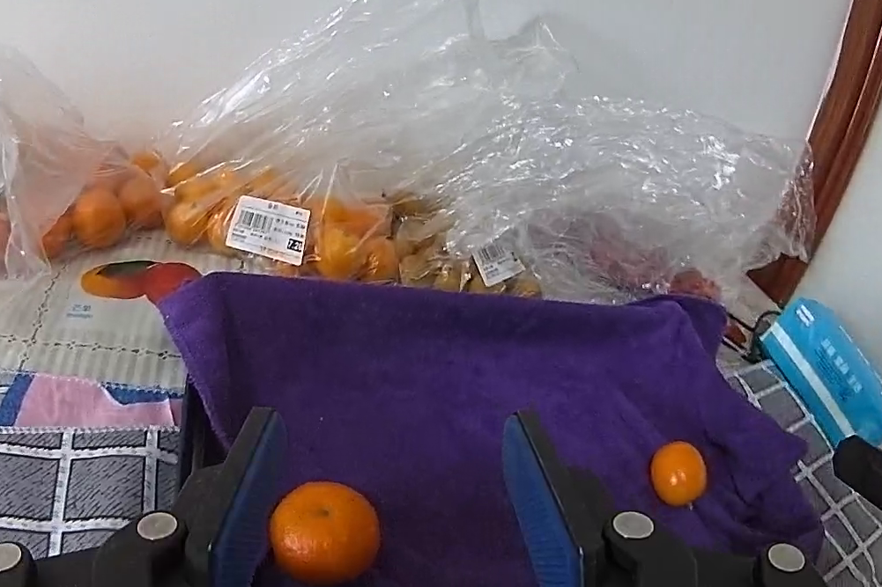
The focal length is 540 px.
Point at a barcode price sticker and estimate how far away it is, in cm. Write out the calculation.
Position in the image: (263, 226)
Opposite edges: (262, 255), (276, 202)
Size in pixels = √((276 − 262)² + (255 − 202)²) = 55 px
Physical size ≈ 3.6 cm
Distance from the camera = focal length × physical size ÷ size in pixels = 540 × 3.6 ÷ 55 = 35.3 cm
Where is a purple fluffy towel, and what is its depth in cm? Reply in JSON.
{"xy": [396, 389], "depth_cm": 29.1}
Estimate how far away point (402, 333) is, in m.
0.313
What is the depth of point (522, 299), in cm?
33.6
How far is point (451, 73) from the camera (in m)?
0.369
